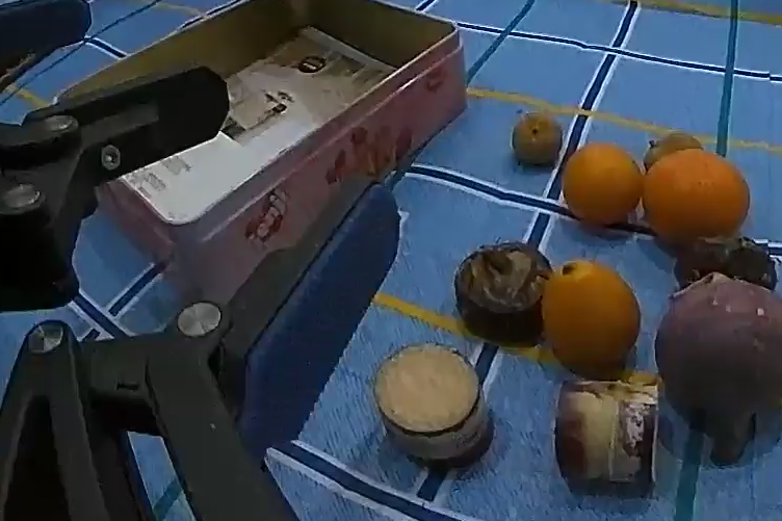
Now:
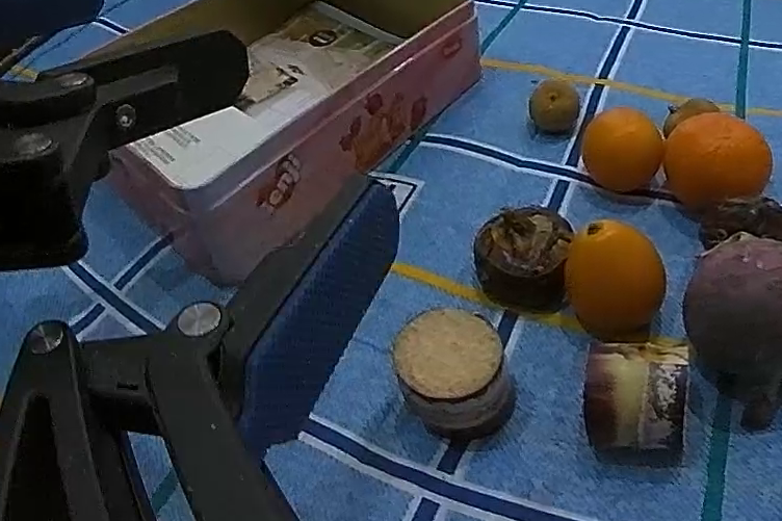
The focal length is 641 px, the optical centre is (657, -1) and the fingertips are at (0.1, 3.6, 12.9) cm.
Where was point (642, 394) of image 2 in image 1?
[611, 431]
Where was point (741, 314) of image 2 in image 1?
[710, 356]
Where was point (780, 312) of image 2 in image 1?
[748, 354]
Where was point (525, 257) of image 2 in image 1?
[504, 293]
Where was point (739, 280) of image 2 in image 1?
[708, 323]
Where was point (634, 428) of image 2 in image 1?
[604, 463]
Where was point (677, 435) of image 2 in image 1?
[645, 470]
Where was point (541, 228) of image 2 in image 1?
[519, 265]
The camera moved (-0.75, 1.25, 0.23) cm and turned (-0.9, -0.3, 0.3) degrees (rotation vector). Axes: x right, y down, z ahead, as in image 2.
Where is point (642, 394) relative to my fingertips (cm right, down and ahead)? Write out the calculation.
Same point in image 1: (611, 431)
Lens distortion: too large to triangulate
Estimated depth: about 14.9 cm
Right of the camera: about -0.4 cm
Down from the camera: about 10.6 cm
Offset = (right, down, depth) - fingertips = (-0.4, 10.6, 14.9) - (0.1, 3.6, 12.9) = (-0.5, 7.0, 2.0) cm
Is that point where the fingertips would close? no
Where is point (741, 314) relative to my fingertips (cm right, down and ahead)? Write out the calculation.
Same point in image 1: (710, 356)
Lens distortion: too large to triangulate
Estimated depth: about 17.0 cm
Right of the camera: about 2.5 cm
Down from the camera: about 9.2 cm
Offset = (right, down, depth) - fingertips = (2.5, 9.2, 17.0) - (0.1, 3.6, 12.9) = (2.4, 5.6, 4.1) cm
Is that point where the fingertips would close? no
